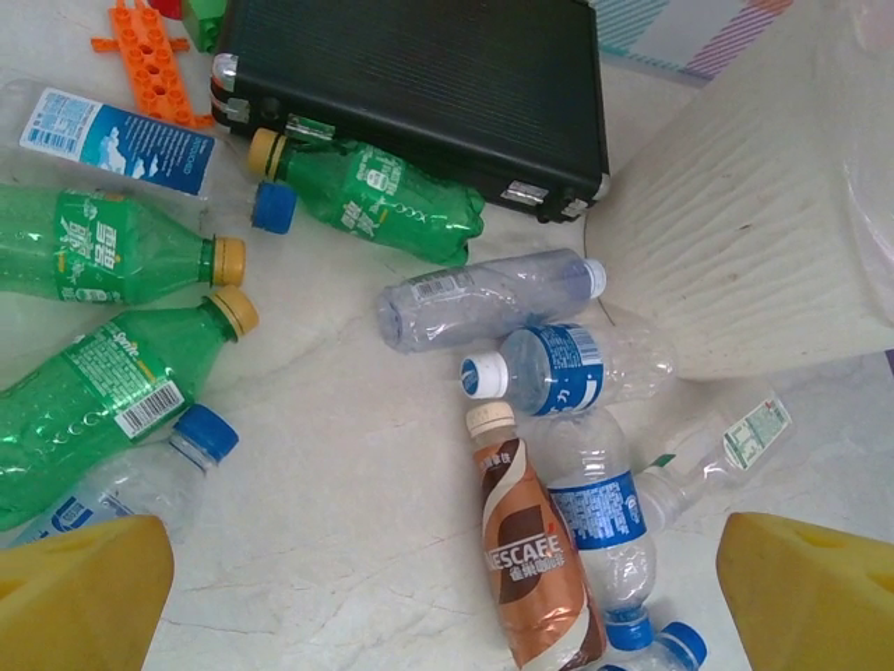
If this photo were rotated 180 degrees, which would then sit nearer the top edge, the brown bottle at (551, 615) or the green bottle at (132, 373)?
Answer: the brown bottle
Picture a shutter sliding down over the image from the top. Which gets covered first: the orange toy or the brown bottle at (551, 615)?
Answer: the orange toy
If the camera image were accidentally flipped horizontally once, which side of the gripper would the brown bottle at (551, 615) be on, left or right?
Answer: left
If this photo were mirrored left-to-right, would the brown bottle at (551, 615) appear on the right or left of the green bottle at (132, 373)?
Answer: left
